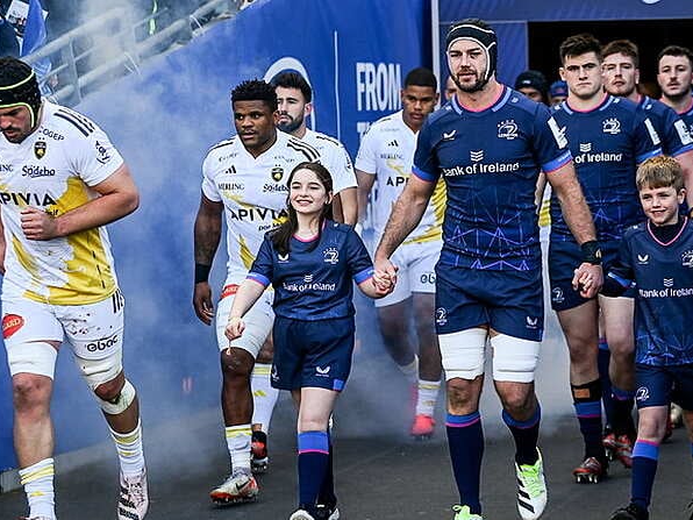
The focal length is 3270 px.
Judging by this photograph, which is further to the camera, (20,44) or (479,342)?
(20,44)

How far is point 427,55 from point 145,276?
29.6 ft

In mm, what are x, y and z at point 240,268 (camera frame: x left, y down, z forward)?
(559, 43, 17163)

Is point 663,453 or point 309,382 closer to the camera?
point 309,382

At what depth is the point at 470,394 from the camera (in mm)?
14292

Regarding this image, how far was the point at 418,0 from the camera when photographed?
1103 inches

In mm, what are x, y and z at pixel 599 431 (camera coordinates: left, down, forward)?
(-1304, 881, 16831)

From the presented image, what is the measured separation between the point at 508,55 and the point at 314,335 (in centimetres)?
1305

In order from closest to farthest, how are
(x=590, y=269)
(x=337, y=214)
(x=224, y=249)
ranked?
(x=590, y=269), (x=337, y=214), (x=224, y=249)

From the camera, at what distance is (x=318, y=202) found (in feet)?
50.1

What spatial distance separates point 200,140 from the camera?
67.7ft

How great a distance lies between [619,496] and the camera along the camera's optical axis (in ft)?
52.5

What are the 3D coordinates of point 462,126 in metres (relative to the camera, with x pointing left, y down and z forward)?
(-0.51, -0.59, 14.39)

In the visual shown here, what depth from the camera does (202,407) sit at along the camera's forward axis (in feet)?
69.9

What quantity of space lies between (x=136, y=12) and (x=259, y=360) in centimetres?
283

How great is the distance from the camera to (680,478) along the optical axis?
1678 cm

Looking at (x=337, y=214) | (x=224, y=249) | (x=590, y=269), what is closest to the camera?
(x=590, y=269)

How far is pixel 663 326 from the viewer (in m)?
14.6

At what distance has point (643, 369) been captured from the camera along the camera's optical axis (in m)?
14.6

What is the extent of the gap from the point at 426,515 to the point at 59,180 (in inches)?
100

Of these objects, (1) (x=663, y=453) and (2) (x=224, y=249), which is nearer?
(1) (x=663, y=453)

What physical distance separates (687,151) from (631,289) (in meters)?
1.18

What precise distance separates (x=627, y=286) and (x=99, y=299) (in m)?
2.46
